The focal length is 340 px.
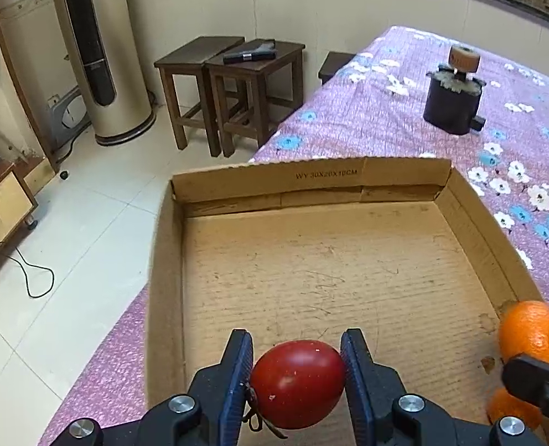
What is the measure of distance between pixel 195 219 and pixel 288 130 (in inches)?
5.39

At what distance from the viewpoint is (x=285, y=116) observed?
5.135 ft

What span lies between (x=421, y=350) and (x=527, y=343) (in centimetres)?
7.0

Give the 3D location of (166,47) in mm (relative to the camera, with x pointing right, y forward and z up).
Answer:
(-600, 1638, 967)

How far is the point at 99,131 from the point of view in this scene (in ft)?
5.574

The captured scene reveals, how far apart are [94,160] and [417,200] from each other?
5.939ft

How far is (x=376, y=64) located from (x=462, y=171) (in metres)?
0.235

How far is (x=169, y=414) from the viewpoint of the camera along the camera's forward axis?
0.071 meters

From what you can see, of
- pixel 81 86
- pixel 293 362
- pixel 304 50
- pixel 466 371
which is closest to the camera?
pixel 293 362

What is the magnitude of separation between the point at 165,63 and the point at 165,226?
134.0 centimetres

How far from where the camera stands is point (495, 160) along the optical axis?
0.279 metres

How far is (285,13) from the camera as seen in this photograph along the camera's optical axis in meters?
1.270

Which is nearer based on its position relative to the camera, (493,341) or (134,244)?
(493,341)

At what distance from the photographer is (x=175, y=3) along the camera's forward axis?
1424 mm

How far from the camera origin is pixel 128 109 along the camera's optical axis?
1660 mm

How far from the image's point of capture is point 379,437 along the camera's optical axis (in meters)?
0.065

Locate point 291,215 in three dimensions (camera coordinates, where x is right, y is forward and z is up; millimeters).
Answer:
(12, 230, 5)

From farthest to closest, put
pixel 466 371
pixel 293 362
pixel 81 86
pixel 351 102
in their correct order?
pixel 81 86
pixel 351 102
pixel 466 371
pixel 293 362

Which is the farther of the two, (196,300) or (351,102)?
(351,102)

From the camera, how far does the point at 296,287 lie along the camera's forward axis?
7.55 inches

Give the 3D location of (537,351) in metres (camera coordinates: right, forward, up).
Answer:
(0.102, 0.097, -0.048)

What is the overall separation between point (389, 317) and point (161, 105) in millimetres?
2109

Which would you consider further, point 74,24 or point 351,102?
point 74,24
